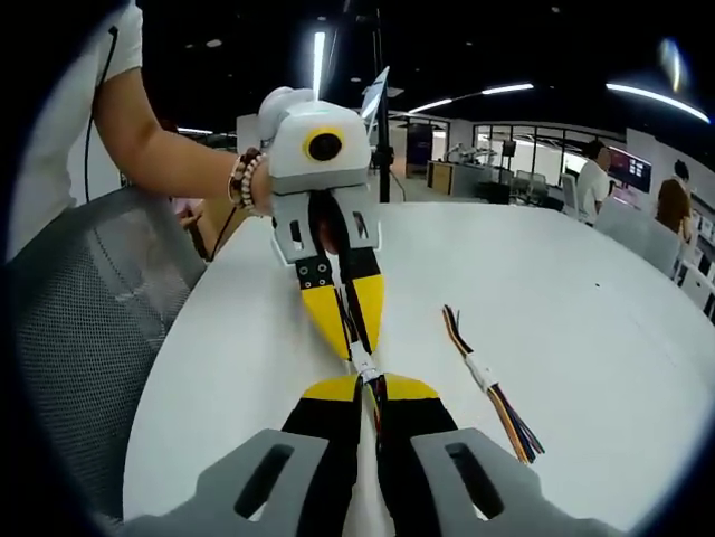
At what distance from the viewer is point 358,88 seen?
13.568 feet

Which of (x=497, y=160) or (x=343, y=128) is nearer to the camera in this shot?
(x=343, y=128)

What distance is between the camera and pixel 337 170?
0.524 feet

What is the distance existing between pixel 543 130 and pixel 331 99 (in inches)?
203.98

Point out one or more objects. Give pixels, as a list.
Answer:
- bracelet (241, 178)
- mesh chair (78, 324)

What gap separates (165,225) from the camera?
240 millimetres

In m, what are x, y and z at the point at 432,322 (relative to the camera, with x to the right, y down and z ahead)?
(0.061, 0.046, 0.207)

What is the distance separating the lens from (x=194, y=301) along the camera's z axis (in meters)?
0.227

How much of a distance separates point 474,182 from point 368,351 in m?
5.070

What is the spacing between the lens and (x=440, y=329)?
0.198 metres

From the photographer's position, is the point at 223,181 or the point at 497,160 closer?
the point at 223,181

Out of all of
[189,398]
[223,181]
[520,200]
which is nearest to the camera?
[189,398]

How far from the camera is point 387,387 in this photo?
0.098 metres

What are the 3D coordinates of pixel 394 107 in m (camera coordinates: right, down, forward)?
(0.732, -4.175, 4.932)

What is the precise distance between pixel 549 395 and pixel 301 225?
230mm

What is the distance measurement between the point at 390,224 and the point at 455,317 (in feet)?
0.951

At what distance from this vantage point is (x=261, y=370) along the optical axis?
15.5 centimetres

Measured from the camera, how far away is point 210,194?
232mm
